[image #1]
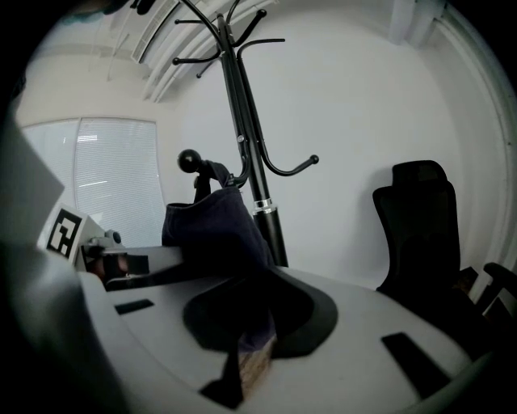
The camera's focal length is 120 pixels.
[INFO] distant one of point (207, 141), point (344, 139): point (207, 141)
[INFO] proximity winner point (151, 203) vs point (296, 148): point (296, 148)
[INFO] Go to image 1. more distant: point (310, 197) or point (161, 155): point (161, 155)
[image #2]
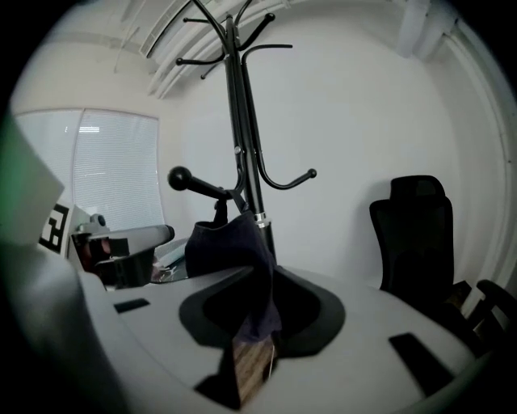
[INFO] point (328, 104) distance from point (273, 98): 16 inches
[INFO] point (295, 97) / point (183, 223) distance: 65 inches
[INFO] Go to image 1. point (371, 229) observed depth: 24 inches
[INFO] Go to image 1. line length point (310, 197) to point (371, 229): 18 inches
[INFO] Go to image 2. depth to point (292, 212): 32 inches
